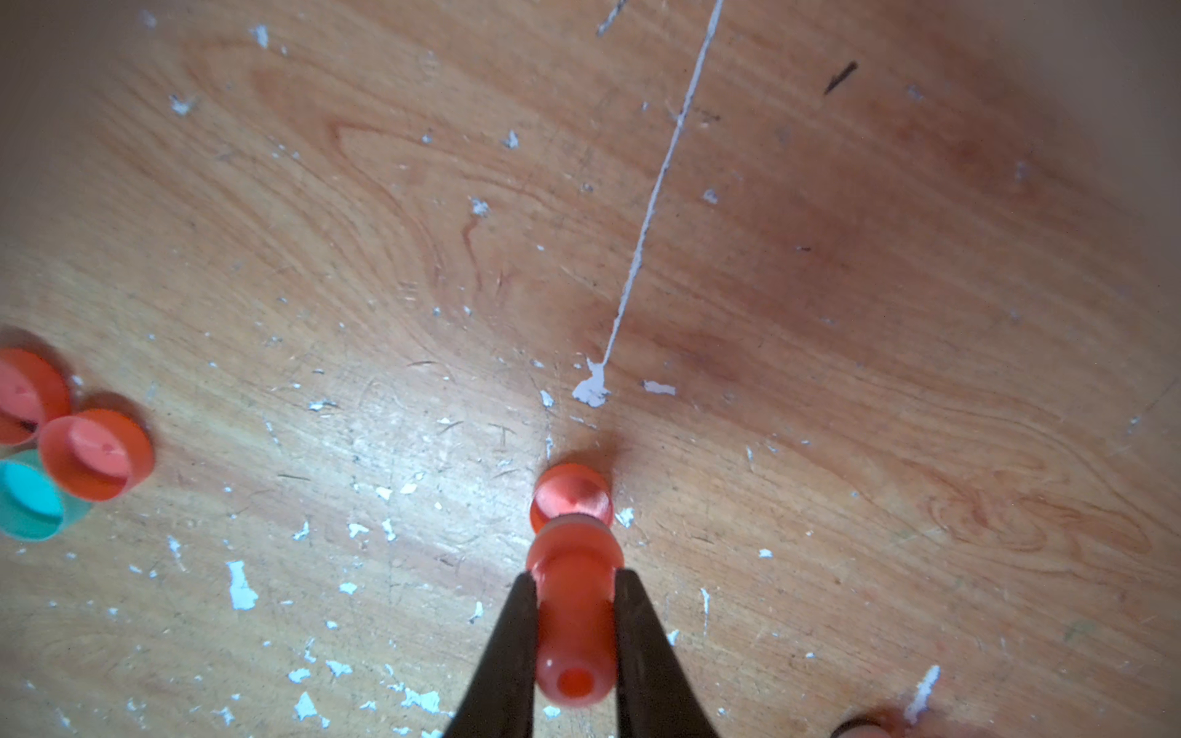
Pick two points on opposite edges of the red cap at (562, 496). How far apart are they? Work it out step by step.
Real size ≈ 2.5 cm
Endpoints: (533, 498), (611, 494)
Size in the image = √((611 − 533)² + (498 − 494)²) = 78 px
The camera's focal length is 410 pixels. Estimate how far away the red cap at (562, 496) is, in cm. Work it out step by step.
Depth = focal length × real size / size in the image = 410 × 2.5 / 78 = 13.1 cm
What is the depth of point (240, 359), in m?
0.124
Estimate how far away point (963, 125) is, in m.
0.109
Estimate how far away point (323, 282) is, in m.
0.119
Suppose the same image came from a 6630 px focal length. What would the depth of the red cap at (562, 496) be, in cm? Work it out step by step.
Depth = focal length × real size / size in the image = 6630 × 2.5 / 78 = 212.5 cm
